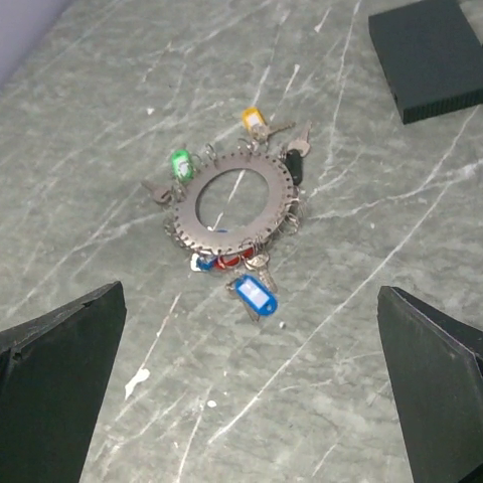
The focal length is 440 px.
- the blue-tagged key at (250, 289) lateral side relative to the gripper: left
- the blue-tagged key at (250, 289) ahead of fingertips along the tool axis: 157mm
